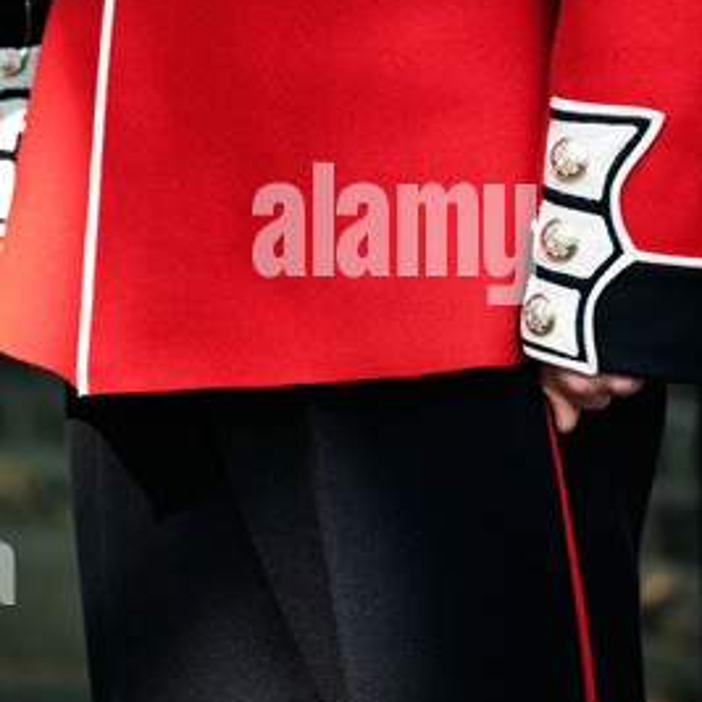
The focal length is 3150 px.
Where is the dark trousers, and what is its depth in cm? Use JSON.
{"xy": [364, 603], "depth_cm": 209.7}
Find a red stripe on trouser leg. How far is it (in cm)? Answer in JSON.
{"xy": [582, 634], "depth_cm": 210.1}
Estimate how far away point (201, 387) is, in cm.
211.0
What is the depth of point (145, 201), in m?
2.13
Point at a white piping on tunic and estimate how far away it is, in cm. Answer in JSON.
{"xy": [98, 132], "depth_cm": 215.2}
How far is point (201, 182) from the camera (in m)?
2.12
